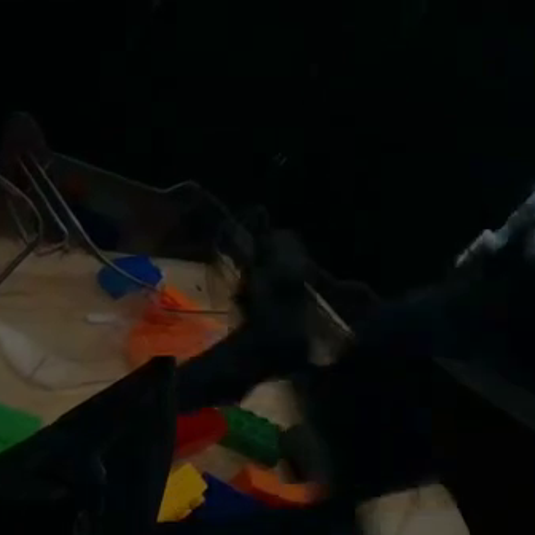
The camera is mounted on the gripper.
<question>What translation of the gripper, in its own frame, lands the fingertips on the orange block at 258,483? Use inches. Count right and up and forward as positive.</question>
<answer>-0.4, -8.0, 8.2</answer>
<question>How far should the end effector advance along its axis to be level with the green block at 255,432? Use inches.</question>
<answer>10.7</answer>
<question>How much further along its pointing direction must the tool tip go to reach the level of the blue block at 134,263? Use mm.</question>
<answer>397</answer>
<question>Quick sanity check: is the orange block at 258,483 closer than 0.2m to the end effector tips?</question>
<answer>nope</answer>
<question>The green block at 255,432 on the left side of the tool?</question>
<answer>yep</answer>
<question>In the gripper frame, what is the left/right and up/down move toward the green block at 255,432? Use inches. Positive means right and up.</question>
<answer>-0.5, -8.1</answer>
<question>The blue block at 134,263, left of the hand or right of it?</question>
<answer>left</answer>
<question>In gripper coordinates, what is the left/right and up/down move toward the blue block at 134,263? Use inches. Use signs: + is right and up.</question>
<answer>-5.3, -3.7</answer>
